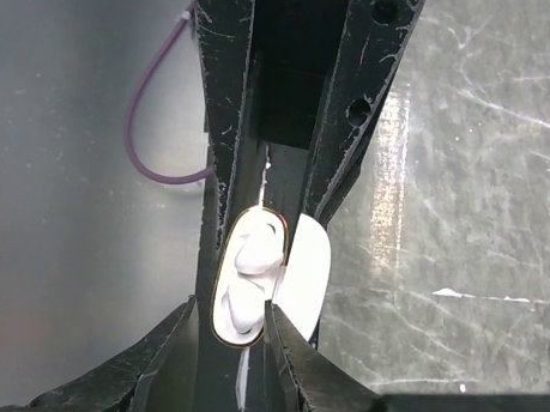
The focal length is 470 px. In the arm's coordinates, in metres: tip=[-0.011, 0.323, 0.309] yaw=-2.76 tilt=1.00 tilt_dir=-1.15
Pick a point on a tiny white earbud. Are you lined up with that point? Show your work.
Tiny white earbud: at (261, 253)
Spot straight below the gripper: (234, 316)
Offset right in the picture: about 0.010 m
Offset up in the picture: about 0.022 m
Picture right, in the arm's axes = (cos(yaw), sin(yaw)) = (cos(-2.76), sin(-2.76)) = (-0.928, -0.372)
Picture up, in the arm's axes = (-sin(yaw), cos(yaw)) = (0.372, -0.928)
Move = offset right * picture right + offset up * picture up = 0.010 * (-0.928, -0.372) + 0.022 * (0.372, -0.928) = (-0.001, -0.024) m
Goal = tip + move = (-0.011, 0.323) + (-0.001, -0.024) = (-0.012, 0.299) m
Length of the move = sqrt((-0.001)^2 + (-0.024)^2) = 0.024 m
Lined up (within 0.02 m)? 0.024 >= 0.02, so no
